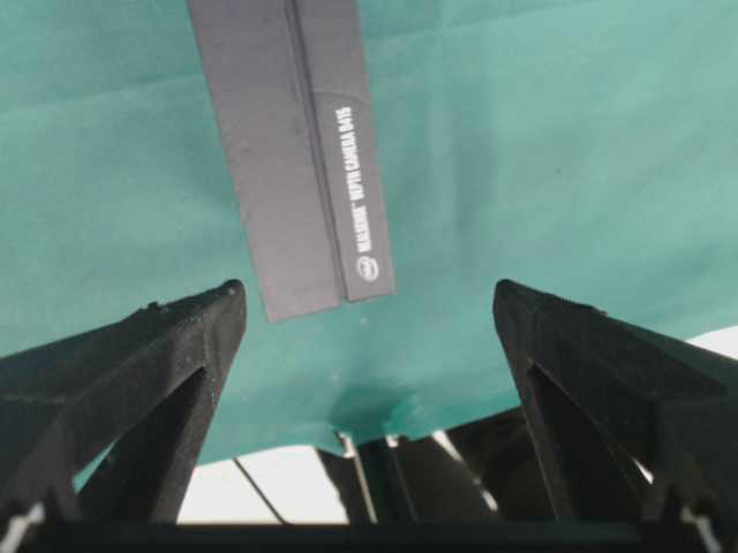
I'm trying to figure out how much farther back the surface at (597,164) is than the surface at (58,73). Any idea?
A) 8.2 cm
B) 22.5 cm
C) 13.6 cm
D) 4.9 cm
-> A
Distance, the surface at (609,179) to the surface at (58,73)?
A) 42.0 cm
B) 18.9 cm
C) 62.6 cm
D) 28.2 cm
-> D
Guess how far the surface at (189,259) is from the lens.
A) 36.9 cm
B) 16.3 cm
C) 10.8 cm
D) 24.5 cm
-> A
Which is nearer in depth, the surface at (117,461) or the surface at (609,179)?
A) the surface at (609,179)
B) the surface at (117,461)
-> B
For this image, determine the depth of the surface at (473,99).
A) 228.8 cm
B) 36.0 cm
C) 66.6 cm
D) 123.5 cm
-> B
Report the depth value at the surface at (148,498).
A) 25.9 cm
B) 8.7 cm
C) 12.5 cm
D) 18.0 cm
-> C
